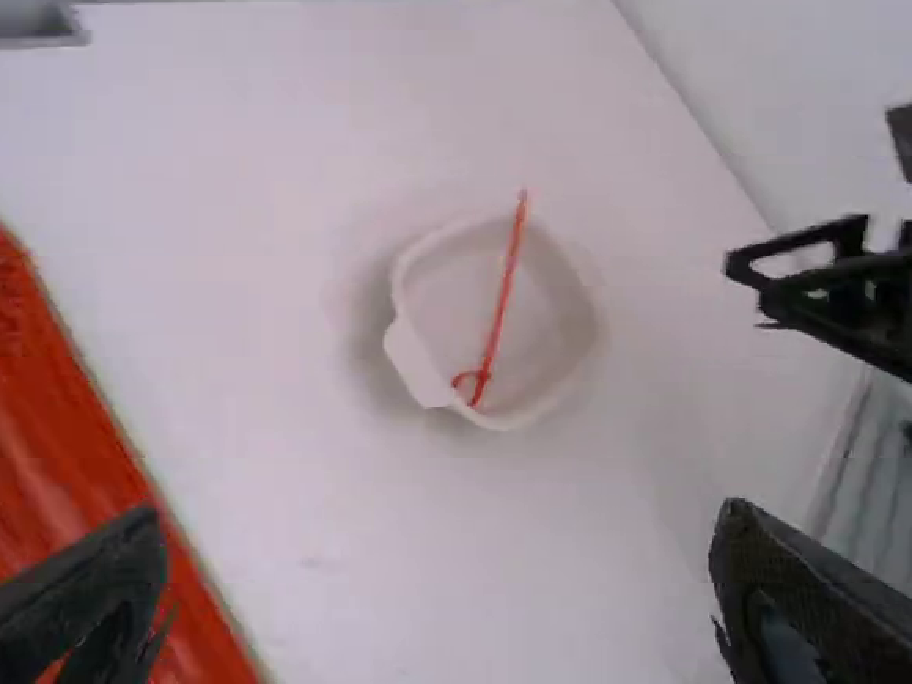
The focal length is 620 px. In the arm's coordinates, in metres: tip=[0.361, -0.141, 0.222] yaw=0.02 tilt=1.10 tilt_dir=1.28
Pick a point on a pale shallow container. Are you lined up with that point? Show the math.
Pale shallow container: pixel (447, 279)
Spot straight below the gripper: (155, 639)
Error right in the image: about 0.156 m
Error up in the image: about 0.255 m
Image right, in the arm's axes = (cos(yaw), sin(yaw)) = (cos(0.02), sin(0.02)) = (1.000, 0.020)
Image up, in the arm's axes = (-sin(yaw), cos(yaw)) = (-0.020, 1.000)
Move = error right * image right + error up * image up = 0.156 * (1.000, 0.020) + 0.255 * (-0.020, 1.000) = (0.151, 0.258) m
Target = tip + move = (0.361, -0.141) + (0.151, 0.258) = (0.512, 0.117) m
Length of the move = sqrt(0.151^2 + 0.258^2) = 0.299 m
Lined up (within 0.02 m)? 0.299 >= 0.02, so no
